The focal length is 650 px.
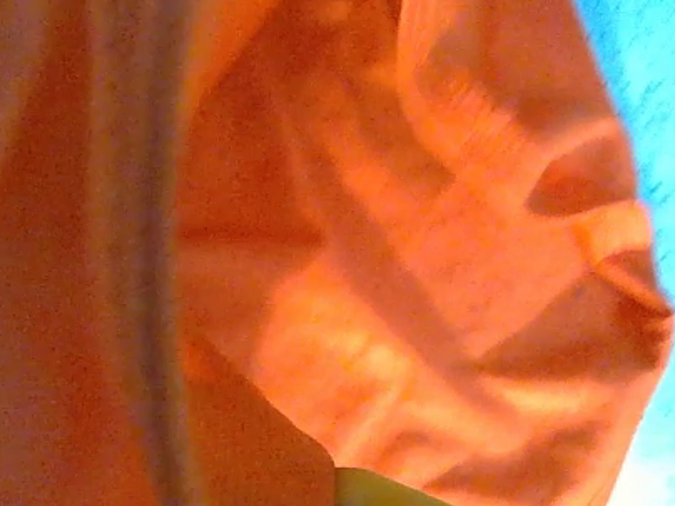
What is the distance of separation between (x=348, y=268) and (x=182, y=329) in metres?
0.055

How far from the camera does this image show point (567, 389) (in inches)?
8.48

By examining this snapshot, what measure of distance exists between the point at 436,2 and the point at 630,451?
0.543 ft

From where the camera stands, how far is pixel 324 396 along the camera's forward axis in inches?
7.79

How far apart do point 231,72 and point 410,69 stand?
0.057 meters

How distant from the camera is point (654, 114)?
0.826 ft

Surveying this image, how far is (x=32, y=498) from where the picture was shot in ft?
0.545

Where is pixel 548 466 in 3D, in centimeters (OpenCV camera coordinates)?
(6.8, 6.9, 21.0)

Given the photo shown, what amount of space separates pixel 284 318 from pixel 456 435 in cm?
6.7

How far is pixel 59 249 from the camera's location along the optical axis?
0.592ft

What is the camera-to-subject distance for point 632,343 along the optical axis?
22.6 centimetres

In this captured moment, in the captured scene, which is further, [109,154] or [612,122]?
[612,122]

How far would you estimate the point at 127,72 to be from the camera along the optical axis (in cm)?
18.7

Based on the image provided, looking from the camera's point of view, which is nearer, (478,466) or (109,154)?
(109,154)

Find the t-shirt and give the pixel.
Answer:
(456,251)

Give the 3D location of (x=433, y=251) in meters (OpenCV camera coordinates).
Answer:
(0.031, 0.000, 0.213)

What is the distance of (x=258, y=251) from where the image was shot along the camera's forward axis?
0.646 ft
